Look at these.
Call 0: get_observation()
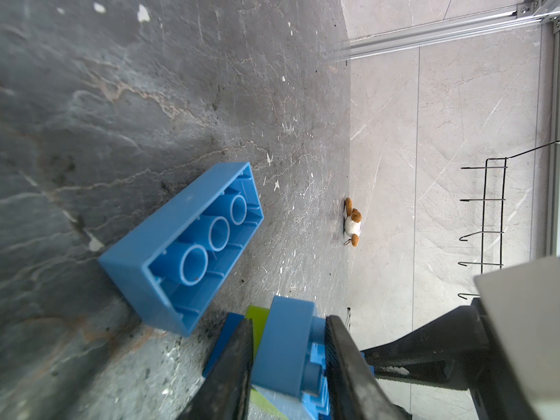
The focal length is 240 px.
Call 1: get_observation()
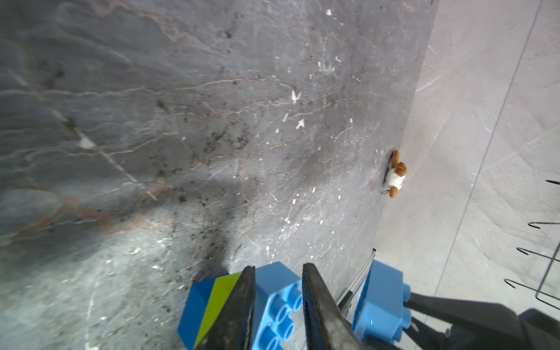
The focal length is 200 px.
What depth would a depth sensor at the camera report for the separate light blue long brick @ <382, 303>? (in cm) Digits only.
11.2

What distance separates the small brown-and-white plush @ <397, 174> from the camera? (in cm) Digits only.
47.4

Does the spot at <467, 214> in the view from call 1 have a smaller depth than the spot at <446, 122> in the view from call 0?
Yes

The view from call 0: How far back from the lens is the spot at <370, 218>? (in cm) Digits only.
69.5

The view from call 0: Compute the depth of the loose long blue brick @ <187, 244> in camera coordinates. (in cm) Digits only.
8.3

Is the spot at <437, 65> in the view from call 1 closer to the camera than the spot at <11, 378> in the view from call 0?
No

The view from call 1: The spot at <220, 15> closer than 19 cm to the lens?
Yes

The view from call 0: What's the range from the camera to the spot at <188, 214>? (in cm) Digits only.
8.1

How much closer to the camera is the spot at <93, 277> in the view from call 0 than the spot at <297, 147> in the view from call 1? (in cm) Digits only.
10.4

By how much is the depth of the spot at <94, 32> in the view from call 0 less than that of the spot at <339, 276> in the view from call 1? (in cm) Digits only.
32.8

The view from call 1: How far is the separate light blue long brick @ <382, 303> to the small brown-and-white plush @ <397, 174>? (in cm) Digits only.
43.1

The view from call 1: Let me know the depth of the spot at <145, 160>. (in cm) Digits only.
9.1

